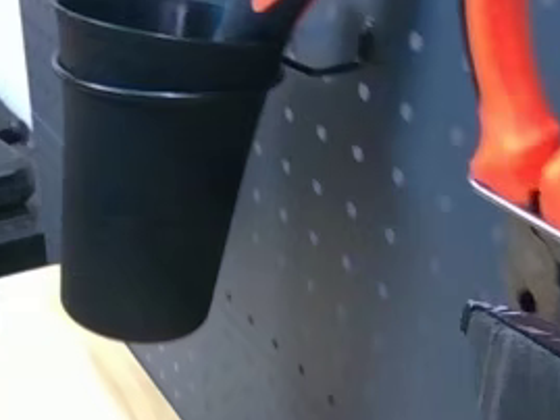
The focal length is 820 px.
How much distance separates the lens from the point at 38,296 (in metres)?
0.697

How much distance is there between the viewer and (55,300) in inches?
27.16

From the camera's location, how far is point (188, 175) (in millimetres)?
284

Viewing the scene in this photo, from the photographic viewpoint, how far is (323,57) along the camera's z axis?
13.21 inches

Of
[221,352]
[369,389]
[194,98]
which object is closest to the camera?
[194,98]

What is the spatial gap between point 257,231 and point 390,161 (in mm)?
115

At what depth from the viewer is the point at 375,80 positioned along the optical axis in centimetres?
31.3

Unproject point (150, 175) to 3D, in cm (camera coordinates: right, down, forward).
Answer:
(-4.4, -1.2, 28.1)

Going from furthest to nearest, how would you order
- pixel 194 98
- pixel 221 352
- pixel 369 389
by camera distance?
pixel 221 352
pixel 369 389
pixel 194 98

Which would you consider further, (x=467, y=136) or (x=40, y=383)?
(x=40, y=383)

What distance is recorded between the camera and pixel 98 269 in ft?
0.983

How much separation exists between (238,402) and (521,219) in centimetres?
28.2

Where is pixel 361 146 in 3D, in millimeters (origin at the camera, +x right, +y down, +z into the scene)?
(30, -24, 328)

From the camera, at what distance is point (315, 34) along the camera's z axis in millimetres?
336

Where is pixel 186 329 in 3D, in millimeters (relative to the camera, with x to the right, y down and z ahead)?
(-37, 47, 320)

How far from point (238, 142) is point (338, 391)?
14.3 centimetres

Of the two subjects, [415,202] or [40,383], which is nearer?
[415,202]

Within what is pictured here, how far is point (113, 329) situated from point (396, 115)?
131mm

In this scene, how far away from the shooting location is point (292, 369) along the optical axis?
1.349 feet

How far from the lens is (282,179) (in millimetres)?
384

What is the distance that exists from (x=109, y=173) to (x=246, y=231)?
0.149 meters

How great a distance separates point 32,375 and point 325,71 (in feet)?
1.258

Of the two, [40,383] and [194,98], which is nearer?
[194,98]
